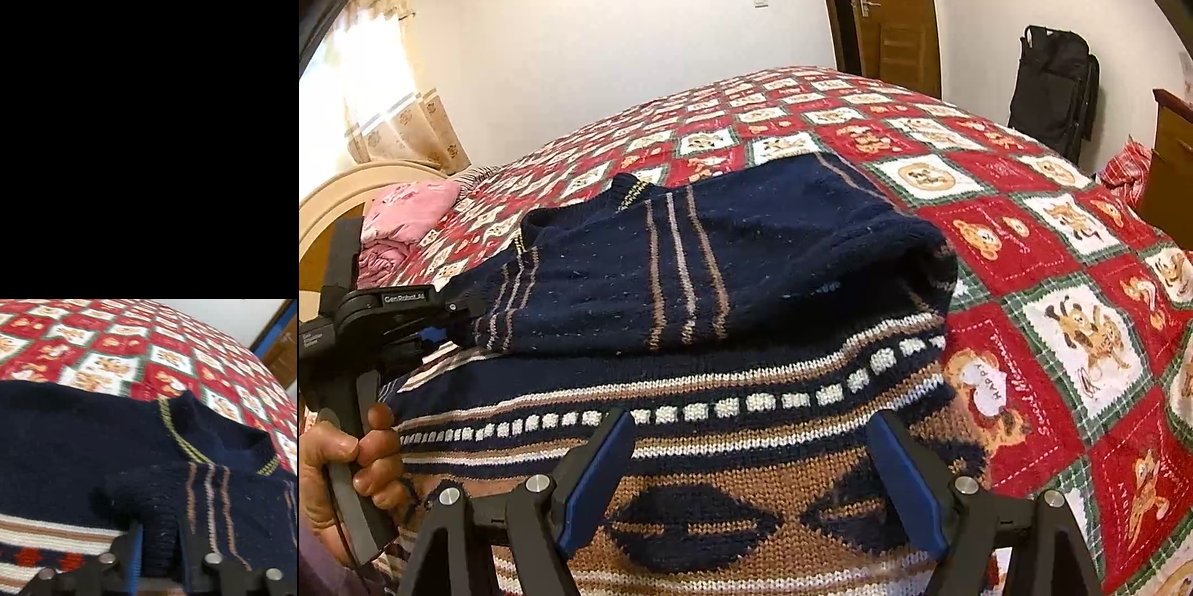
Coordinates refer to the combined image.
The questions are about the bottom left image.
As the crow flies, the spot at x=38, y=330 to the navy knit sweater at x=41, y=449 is 27.9 centimetres.
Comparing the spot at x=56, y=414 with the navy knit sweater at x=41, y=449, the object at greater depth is the spot at x=56, y=414.
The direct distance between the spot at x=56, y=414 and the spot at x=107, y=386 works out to 9.0 centimetres.
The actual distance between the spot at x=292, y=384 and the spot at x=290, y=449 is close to 262.7 centimetres.
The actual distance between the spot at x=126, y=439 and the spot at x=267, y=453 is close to 17.0 centimetres.
